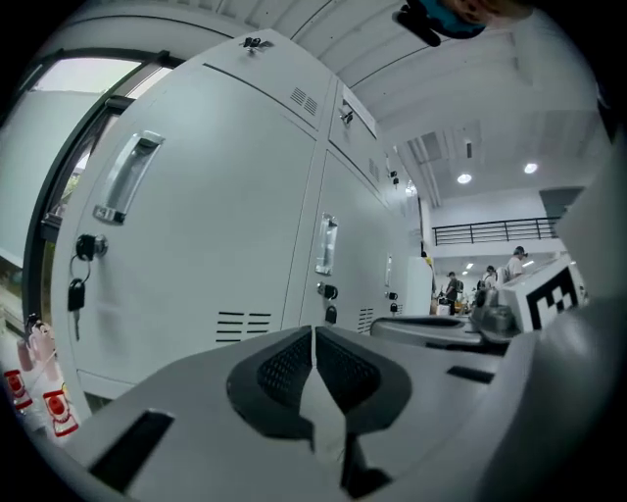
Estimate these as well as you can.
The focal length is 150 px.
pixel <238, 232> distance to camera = 0.162m
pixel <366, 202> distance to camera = 0.371m
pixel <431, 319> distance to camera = 0.107m
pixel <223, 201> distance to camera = 0.151m
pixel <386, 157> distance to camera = 0.540m
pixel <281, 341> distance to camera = 0.084m
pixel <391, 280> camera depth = 0.463m
